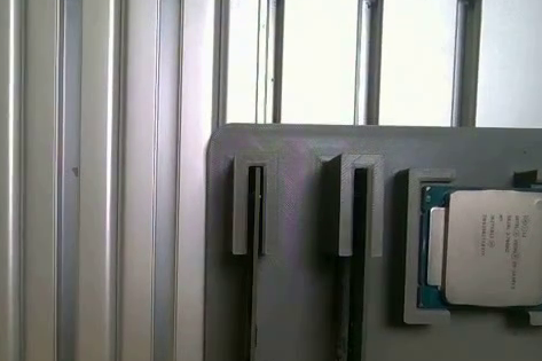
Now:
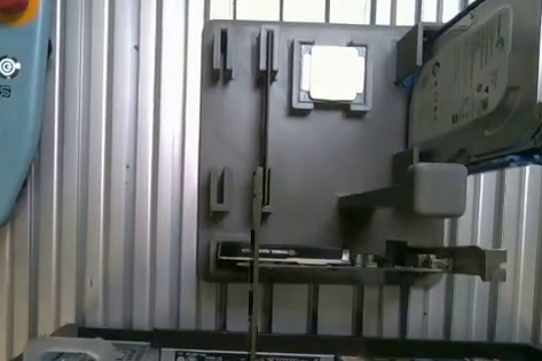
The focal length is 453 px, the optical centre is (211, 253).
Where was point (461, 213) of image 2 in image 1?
out of view
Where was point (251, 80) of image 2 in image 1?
[313, 251]
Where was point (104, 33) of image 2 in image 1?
[8, 153]
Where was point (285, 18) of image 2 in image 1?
[383, 118]
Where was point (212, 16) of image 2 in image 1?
[230, 115]
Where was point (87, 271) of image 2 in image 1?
out of view
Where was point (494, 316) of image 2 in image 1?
out of view
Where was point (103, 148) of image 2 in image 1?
out of view
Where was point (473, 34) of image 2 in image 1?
out of view
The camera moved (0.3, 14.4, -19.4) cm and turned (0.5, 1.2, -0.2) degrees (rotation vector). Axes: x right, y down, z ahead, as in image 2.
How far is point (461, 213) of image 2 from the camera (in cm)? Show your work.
Same point in image 1: out of view, so can't triangulate
Depth by eye ≈ 24.1 cm
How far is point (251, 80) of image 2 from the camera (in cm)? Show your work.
Same point in image 1: (313, 251)
Lens distortion: small
Corrected for the turn = (313, 251) rotated by (-0.5, -1.2, 0.2) degrees = (303, 255)
Parallax in y = 255 - 80 = 175 px
Pixels from centre = 255 - 253 = 2 px
Depth = (focal length * move down - pixels from centre * move ahead) / parallax = (453 * 14.4 - 2 * (-19.4)) / 175 = (6523.2 - (-38.8)) / 175 = 6562 / 175 = 37.5 cm
